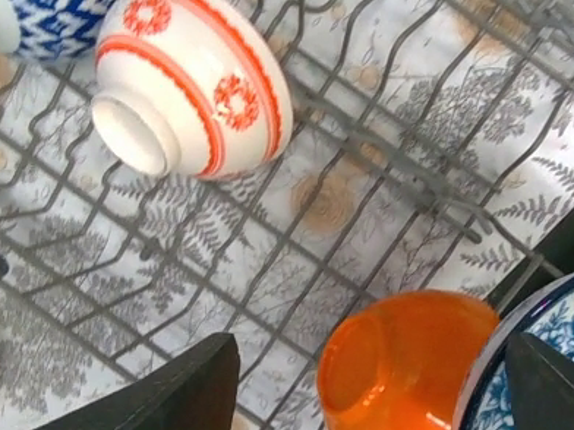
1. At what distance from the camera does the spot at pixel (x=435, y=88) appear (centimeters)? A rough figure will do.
35 centimeters
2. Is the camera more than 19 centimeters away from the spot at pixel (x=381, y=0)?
yes
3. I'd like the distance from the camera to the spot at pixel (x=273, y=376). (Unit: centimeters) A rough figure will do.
42 centimeters
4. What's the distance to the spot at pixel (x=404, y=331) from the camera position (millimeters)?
297 millimeters
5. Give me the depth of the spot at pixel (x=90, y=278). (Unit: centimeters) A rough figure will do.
45 centimeters
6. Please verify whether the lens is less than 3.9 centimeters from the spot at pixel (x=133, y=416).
no
